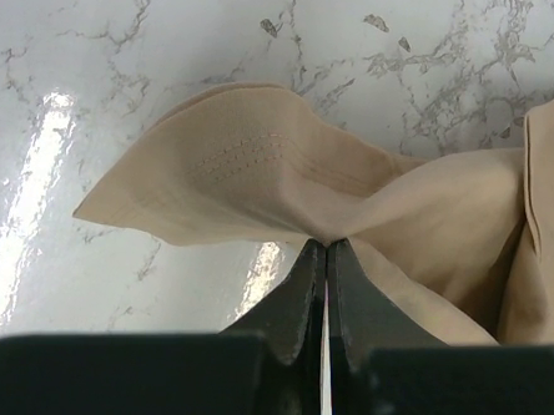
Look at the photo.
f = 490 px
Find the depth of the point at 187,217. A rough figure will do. Somewhere near 22 cm.
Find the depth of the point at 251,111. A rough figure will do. Somewhere near 21 cm.
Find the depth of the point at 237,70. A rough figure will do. Somewhere near 25 cm.
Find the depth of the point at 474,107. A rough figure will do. Somewhere near 29 cm.
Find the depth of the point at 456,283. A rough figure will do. Somewhere near 27 cm.
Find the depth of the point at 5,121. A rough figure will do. Somewhere near 23 cm.
